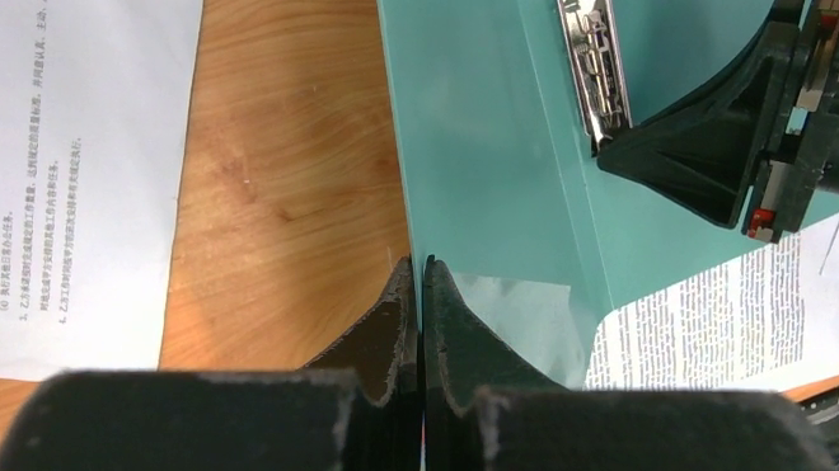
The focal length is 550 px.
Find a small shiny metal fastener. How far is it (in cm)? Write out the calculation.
Position in the image: (586, 18)
Edge pixels: (572, 71), (621, 62)
Size in pixels = √((621 - 572)² + (71 - 62)²) = 50 px
True size ≈ 2.9 cm
Depth = focal length × true size / size in pixels = 550 × 2.9 / 50 = 31.9 cm
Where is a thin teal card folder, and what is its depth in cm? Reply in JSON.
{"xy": [561, 246], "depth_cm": 32.9}
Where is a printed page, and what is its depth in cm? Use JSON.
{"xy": [37, 41], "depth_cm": 24.6}
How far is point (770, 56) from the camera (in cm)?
21.2
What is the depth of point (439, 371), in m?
0.077
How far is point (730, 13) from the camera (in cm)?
32.2
